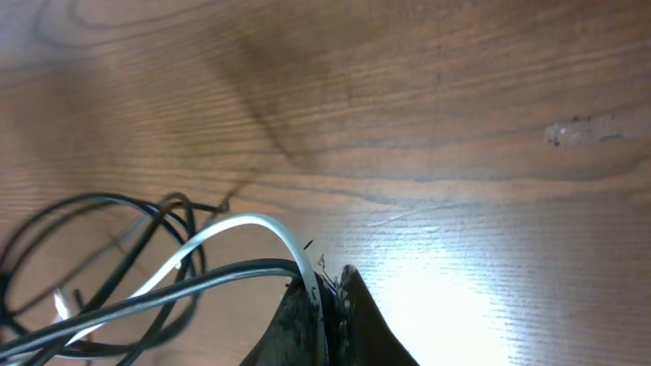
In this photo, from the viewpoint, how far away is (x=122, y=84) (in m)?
0.372

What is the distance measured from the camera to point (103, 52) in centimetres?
37.6

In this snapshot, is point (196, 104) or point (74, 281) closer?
point (196, 104)

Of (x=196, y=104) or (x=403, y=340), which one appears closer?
(x=403, y=340)

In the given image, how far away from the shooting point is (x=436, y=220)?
249 millimetres

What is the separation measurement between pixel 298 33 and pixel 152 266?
33.6 centimetres

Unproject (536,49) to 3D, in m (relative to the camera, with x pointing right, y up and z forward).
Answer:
(0.132, 0.081, 0.201)

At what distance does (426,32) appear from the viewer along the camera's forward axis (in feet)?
0.741

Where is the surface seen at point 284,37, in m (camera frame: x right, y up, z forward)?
(-0.032, 0.120, 0.273)

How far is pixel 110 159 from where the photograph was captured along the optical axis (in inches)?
16.12

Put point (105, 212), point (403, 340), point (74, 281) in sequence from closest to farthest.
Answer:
point (403, 340)
point (105, 212)
point (74, 281)

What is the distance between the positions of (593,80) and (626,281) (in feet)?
0.414

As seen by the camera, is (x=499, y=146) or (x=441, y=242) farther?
(x=441, y=242)

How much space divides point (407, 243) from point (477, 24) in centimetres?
16.3

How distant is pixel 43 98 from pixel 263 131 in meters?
0.367

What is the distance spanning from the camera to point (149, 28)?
0.338 meters

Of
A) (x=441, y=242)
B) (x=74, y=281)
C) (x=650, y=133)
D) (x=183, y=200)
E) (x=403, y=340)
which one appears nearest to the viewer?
(x=650, y=133)

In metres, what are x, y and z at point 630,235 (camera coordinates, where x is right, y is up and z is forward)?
(0.188, -0.033, 0.199)

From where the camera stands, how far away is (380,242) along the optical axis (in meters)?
0.273

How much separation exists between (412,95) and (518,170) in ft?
0.288

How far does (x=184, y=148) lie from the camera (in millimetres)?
349

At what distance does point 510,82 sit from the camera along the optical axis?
0.211m

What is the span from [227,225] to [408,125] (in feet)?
0.664
